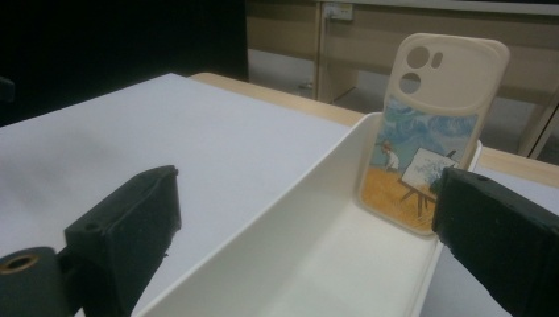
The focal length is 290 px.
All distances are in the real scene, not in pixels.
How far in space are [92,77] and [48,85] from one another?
16.1 cm

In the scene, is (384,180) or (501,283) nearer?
(501,283)

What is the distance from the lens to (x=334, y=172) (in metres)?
0.244

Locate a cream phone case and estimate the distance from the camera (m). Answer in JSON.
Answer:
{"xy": [433, 130], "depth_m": 0.241}

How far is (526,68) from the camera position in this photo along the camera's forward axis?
4.009ft

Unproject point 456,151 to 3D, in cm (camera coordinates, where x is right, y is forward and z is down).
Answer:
(14.4, 23.2, -0.6)

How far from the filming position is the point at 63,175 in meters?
0.369

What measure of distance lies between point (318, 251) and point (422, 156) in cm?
12.4

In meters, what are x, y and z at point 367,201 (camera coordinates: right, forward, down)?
(0.090, 0.294, 0.044)

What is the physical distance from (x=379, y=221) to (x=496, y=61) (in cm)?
16.6

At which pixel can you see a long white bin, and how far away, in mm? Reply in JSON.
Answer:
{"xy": [317, 218], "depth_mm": 245}

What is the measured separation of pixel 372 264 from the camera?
24.7 cm

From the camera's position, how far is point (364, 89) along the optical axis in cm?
232.4

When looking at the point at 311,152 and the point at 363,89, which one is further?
the point at 363,89

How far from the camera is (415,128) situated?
0.249m

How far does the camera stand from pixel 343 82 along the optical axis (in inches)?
83.42

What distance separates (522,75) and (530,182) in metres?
1.254

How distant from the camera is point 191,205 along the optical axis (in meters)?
0.317

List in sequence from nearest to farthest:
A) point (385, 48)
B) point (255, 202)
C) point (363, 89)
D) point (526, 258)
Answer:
point (526, 258) < point (255, 202) < point (385, 48) < point (363, 89)
